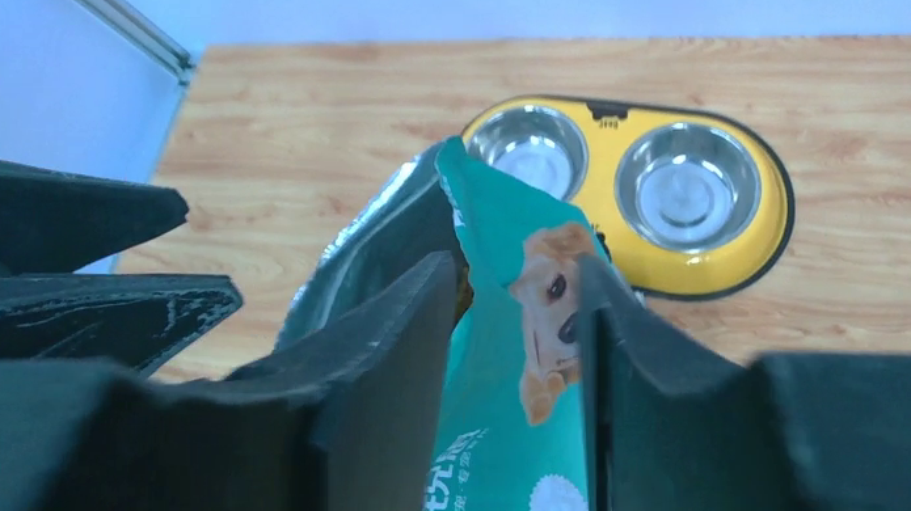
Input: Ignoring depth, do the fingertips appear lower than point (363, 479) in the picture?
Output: no
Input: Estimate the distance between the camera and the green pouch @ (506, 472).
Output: 283 millimetres
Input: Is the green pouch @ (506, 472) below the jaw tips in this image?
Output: yes
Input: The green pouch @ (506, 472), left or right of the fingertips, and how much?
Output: left: 6 millimetres
